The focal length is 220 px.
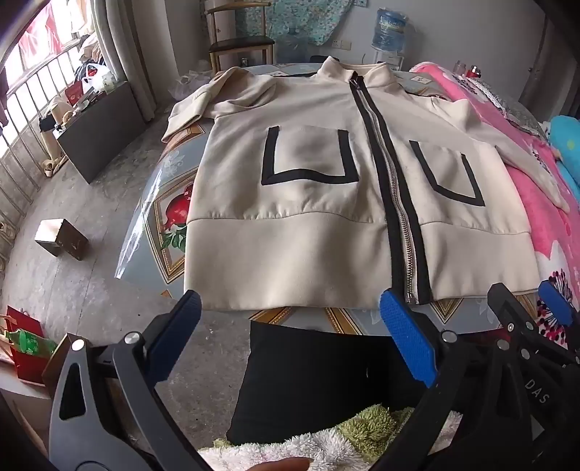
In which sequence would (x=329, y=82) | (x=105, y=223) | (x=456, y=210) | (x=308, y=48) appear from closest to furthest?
(x=456, y=210) < (x=329, y=82) < (x=105, y=223) < (x=308, y=48)

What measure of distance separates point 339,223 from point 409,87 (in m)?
0.574

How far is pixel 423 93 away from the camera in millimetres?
454

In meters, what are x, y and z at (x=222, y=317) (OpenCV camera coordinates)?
(-0.218, 0.275, 0.645)

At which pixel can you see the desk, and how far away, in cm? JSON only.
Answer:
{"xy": [170, 203], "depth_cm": 25.4}

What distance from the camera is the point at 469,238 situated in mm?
213

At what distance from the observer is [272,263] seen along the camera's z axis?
201 millimetres

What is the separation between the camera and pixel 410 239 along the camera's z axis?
0.212 metres

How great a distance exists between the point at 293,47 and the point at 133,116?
1.314 metres

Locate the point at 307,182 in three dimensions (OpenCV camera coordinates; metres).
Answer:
(0.019, -0.054, 0.244)

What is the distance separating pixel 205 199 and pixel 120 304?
757 millimetres

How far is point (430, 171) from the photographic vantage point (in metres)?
0.275

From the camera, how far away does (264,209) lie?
0.765ft

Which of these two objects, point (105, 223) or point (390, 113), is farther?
point (105, 223)

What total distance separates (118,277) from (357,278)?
27.1cm

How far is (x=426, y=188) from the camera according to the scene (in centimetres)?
24.7

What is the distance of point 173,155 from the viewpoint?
1.005 feet

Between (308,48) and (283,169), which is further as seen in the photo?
(308,48)

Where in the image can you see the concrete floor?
(91, 188)

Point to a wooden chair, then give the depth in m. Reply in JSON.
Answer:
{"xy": [239, 44], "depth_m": 1.010}

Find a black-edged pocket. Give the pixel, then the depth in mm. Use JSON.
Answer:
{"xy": [308, 156], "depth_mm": 275}

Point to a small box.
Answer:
(62, 239)
